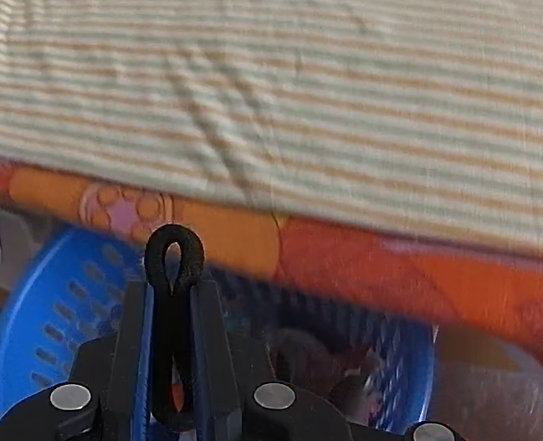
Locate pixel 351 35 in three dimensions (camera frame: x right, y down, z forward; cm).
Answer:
(4.4, -9.4, 25.5)

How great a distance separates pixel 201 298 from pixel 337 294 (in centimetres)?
10.9

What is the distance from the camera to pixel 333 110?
0.241m

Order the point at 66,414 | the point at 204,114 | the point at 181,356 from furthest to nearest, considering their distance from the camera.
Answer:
1. the point at 204,114
2. the point at 181,356
3. the point at 66,414

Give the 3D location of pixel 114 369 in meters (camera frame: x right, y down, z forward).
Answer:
(-0.027, 0.027, 0.085)

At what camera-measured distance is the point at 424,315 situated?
0.659ft

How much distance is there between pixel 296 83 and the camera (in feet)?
0.823

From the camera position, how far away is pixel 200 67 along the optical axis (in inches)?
10.55

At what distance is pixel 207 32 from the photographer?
0.275 m

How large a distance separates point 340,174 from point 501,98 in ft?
0.292

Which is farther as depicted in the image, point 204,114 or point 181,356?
point 204,114

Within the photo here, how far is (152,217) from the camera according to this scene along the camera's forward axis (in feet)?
0.782

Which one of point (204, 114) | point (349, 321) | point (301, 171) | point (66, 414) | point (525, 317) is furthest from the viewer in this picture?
point (349, 321)

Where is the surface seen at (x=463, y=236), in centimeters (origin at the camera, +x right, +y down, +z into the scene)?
(8.1, 0.8, 20.5)

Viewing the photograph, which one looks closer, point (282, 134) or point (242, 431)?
point (242, 431)

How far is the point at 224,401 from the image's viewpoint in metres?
0.081

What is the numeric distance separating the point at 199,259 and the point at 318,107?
14.0 centimetres

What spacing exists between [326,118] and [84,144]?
129mm

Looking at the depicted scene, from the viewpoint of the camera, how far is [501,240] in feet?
0.658

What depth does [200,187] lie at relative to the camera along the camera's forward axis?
0.238m

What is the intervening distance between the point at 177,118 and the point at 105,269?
144 millimetres

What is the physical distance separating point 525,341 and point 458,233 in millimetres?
54
